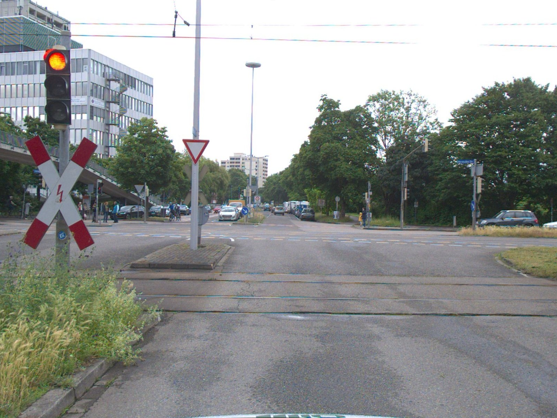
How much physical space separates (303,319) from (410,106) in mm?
65767

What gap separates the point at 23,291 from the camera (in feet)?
16.4

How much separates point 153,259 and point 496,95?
51539 mm

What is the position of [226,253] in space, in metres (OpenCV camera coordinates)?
(-1.59, 1.28, 17.15)

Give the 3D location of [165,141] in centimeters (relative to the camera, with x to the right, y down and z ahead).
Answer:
(-1043, -589, 5168)

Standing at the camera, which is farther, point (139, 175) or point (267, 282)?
point (139, 175)

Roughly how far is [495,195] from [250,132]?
25.9 meters

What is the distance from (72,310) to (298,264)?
9.94 metres

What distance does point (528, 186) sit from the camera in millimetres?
56546

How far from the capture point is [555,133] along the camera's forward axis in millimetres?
51968

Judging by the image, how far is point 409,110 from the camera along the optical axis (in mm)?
66608

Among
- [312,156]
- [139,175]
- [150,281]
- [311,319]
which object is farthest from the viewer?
[312,156]

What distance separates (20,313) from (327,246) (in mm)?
14191

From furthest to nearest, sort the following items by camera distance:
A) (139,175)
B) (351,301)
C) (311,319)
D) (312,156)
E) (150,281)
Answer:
(312,156) → (139,175) → (150,281) → (351,301) → (311,319)

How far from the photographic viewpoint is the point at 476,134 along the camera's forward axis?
55945mm

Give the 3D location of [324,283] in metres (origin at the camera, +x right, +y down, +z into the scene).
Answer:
(0.95, 1.46, 11.56)

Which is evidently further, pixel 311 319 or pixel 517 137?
pixel 517 137

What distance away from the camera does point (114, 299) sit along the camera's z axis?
693 cm

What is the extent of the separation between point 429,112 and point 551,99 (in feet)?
54.0

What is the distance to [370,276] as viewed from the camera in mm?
12889

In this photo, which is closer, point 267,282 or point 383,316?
point 383,316

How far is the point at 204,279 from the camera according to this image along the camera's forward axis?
11615 mm

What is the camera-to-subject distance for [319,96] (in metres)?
67.7
